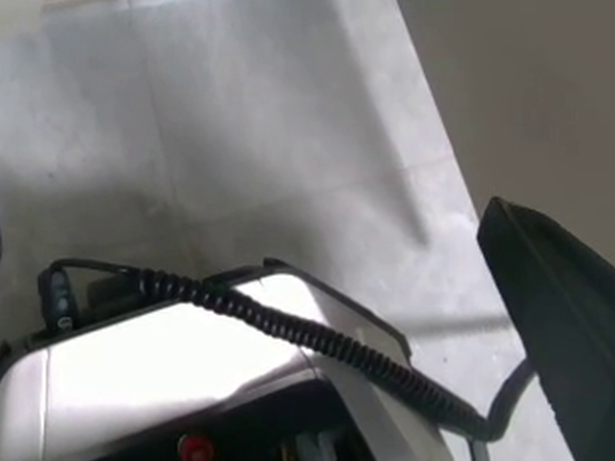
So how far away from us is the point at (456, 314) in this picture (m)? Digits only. 0.931
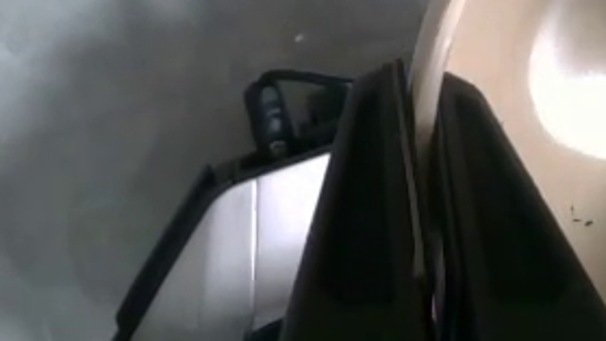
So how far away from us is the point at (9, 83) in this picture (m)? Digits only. 0.644
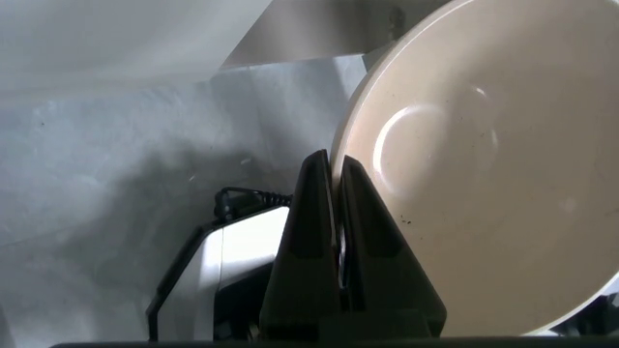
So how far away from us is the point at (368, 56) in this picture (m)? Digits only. 0.767
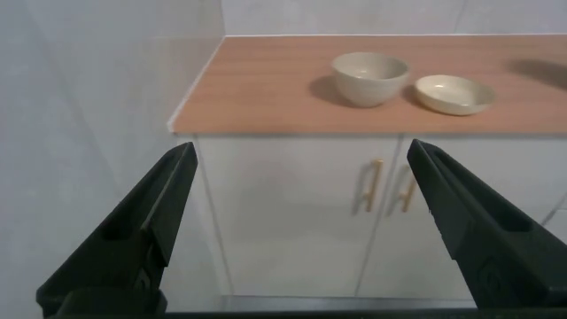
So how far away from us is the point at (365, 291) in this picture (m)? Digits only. 0.856
